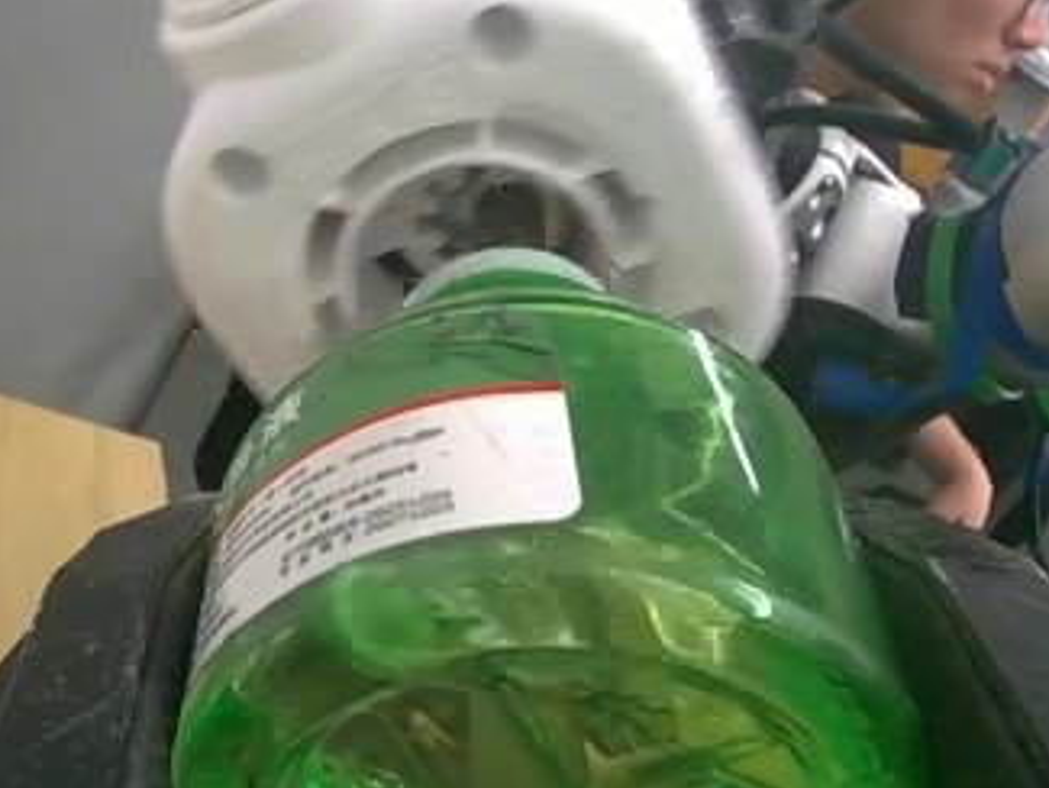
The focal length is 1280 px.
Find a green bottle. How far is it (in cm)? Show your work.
Position in the image: (550, 737)
Edges: (175, 775), (847, 535)
Size in the image = √((847 − 175)² + (775 − 535)²) = 714 px
Physical size ≈ 4.1 cm
Distance = focal length × physical size / size in the image = 1280 × 4.1 / 714 = 7.4 cm
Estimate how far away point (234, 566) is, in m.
0.074
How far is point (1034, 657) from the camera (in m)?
0.067
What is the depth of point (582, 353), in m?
0.078
